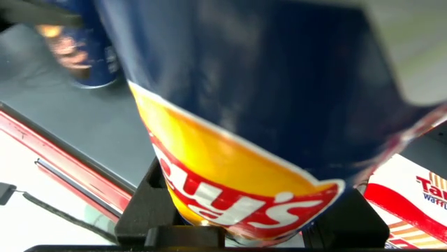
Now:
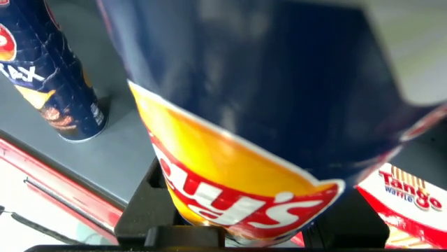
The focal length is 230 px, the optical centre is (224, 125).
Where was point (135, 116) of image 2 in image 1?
hidden
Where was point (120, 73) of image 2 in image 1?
hidden
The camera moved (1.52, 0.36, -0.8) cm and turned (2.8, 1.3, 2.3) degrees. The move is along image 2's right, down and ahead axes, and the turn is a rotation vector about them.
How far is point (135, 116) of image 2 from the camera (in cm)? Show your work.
In image 1: hidden, so can't triangulate
Estimated depth ≈ 34.6 cm
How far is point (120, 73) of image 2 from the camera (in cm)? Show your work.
In image 1: hidden, so can't triangulate
Estimated depth ≈ 39.1 cm
